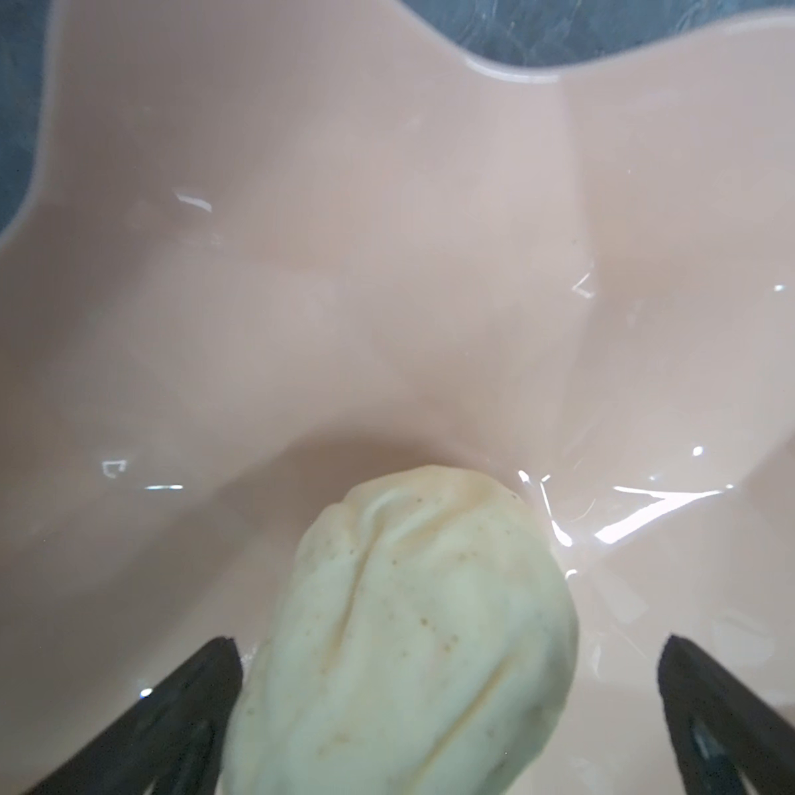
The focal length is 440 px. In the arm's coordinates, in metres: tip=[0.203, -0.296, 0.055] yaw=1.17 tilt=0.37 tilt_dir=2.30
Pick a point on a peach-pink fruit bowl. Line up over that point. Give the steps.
Peach-pink fruit bowl: pixel (440, 275)
Going straight down, the gripper lands at: (448, 661)
Error right in the image: about 0.000 m
Error up in the image: about 0.076 m
Image right, in the arm's axes = (cos(yaw), sin(yaw)) = (cos(1.17), sin(1.17)) = (0.390, 0.921)
Image up, in the arm's axes = (-sin(yaw), cos(yaw)) = (-0.921, 0.390)
Move = error right * image right + error up * image up = 0.000 * (0.390, 0.921) + 0.076 * (-0.921, 0.390) = (-0.070, 0.030) m
New position = tip + move = (0.203, -0.296) + (-0.070, 0.030) = (0.133, -0.266) m
Length of the move = sqrt((-0.070)^2 + 0.030^2) = 0.076 m
Lined up before the move (within 0.02 m)? 0.076 >= 0.02, so no
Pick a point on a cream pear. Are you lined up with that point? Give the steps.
Cream pear: pixel (412, 619)
Going straight down, the gripper lands at: (448, 661)
Error right in the image: about -0.009 m
Error up in the image: about 0.021 m
Image right, in the arm's axes = (cos(yaw), sin(yaw)) = (cos(1.17), sin(1.17)) = (0.390, 0.921)
Image up, in the arm's axes = (-sin(yaw), cos(yaw)) = (-0.921, 0.390)
Move = error right * image right + error up * image up = -0.009 * (0.390, 0.921) + 0.021 * (-0.921, 0.390) = (-0.023, 0.000) m
New position = tip + move = (0.203, -0.296) + (-0.023, 0.000) = (0.180, -0.296) m
Length of the move = sqrt((-0.023)^2 + 0.000^2) = 0.023 m
Lined up (within 0.02 m)? 0.023 >= 0.02, so no
